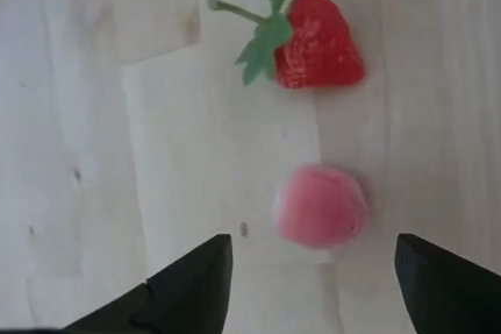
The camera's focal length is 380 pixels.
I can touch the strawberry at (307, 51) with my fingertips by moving 0 centimeters to the left, 6 centimeters up and 3 centimeters forward.
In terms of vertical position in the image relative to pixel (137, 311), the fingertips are further up.
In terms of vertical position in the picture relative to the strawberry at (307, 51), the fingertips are further down.
